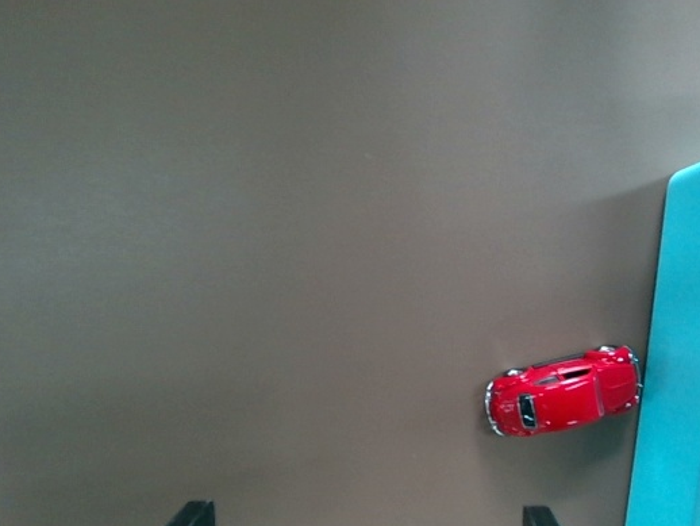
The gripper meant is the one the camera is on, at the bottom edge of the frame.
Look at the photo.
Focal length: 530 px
**To get my fingers lined up with the toy at x=564, y=391, which way and how far do I move sideways?**
103 millimeters to the right.

**What's the remaining forward stroke to the toy at x=564, y=391?**
138 millimeters.

**by how far is the toy at x=564, y=391 above or below the gripper axis in the wrist cam image**
6 millimeters up.

